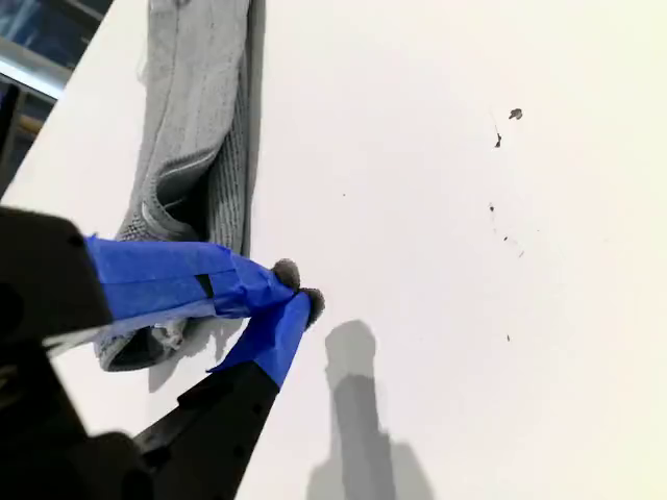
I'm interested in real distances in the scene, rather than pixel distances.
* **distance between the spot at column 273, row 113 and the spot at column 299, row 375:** 5.4 in
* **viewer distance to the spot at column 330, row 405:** 6.0 in
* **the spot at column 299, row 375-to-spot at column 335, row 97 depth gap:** 1.5 in
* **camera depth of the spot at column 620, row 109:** 4.6 in
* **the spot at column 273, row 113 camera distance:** 9.5 in
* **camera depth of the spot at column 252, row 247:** 8.4 in
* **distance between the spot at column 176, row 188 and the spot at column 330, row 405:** 4.8 in
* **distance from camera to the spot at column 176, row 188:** 8.4 in
